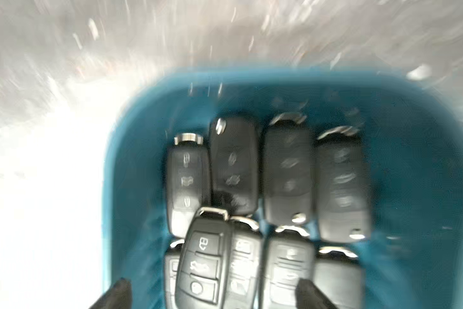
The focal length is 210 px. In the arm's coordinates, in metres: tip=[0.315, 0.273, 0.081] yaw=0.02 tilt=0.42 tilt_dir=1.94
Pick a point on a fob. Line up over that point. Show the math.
Fob: at (188, 183)
Where the gripper would land: (226, 252)
Gap right in the picture ≈ -0.028 m
Gap up in the picture ≈ 0.037 m
Picture right, in the arm's axes = (cos(yaw), sin(yaw)) = (cos(0.02), sin(0.02)) = (1.000, 0.020)
Picture up, in the arm's axes = (-sin(yaw), cos(yaw)) = (-0.020, 1.000)
Move = gap right × picture right + gap up × picture up = -0.028 × (1.000, 0.020) + 0.037 × (-0.020, 1.000) = (-0.029, 0.036) m
Goal = tip + move = (0.315, 0.273) + (-0.029, 0.036) = (0.286, 0.309) m
Distance to move = √((-0.029)² + 0.036²) = 0.046 m
Lined up already (within 0.02 m)? 0.046 ≥ 0.02, so no
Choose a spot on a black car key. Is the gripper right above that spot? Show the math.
Black car key: at (341, 172)
Where the gripper would land: (226, 252)
Gap right in the picture ≈ 0.068 m
Gap up in the picture ≈ 0.045 m
Picture right, in the arm's axes = (cos(yaw), sin(yaw)) = (cos(0.02), sin(0.02)) = (1.000, 0.020)
Picture up, in the arm's axes = (-sin(yaw), cos(yaw)) = (-0.020, 1.000)
Move = gap right × picture right + gap up × picture up = 0.068 × (1.000, 0.020) + 0.045 × (-0.020, 1.000) = (0.067, 0.046) m
Goal = tip + move = (0.315, 0.273) + (0.067, 0.046) = (0.382, 0.319) m
Distance to move = √(0.067² + 0.046²) = 0.081 m
Lined up (within 0.02 m)? 0.081 ≥ 0.02, so no
